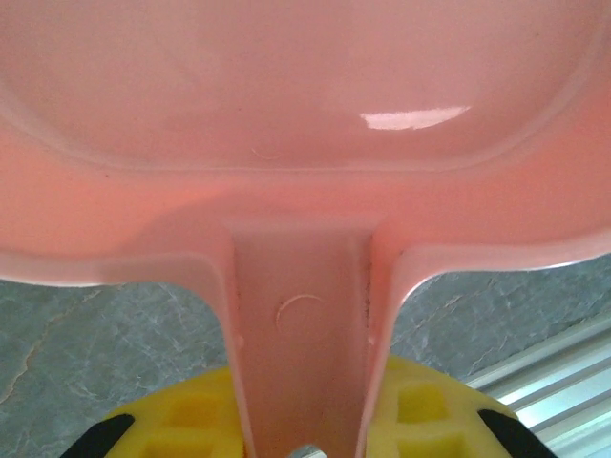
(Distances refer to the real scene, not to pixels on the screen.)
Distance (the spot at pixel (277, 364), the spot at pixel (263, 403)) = 0.3 in
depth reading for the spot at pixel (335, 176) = 3.0 in
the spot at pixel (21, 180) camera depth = 2.7 in
